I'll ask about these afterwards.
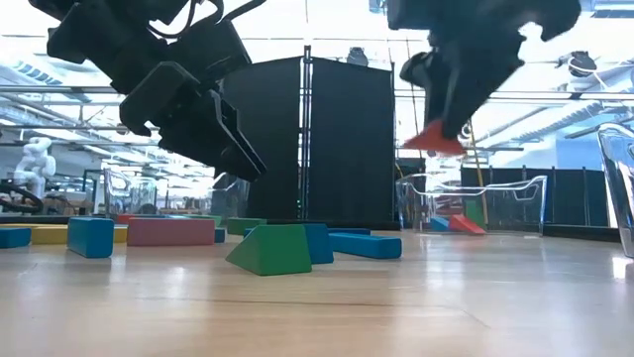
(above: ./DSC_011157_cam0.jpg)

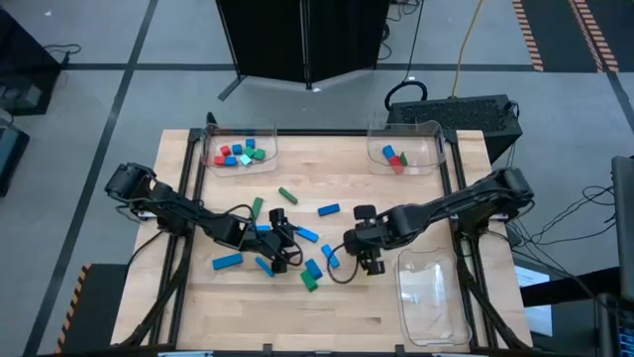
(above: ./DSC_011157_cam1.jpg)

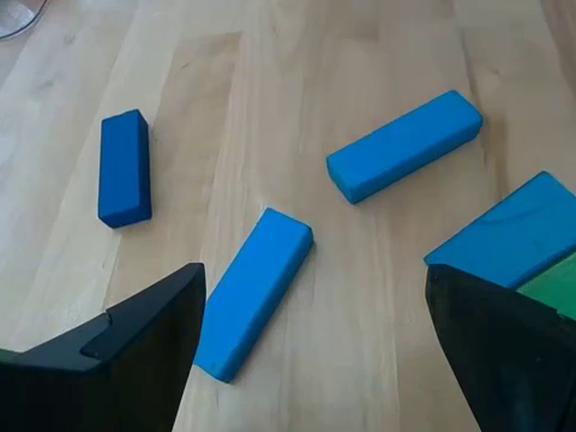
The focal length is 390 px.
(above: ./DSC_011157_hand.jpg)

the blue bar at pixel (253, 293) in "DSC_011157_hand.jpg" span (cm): 7.5
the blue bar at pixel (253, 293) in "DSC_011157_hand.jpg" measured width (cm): 2.7
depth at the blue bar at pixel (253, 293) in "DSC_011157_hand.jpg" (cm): 16.7
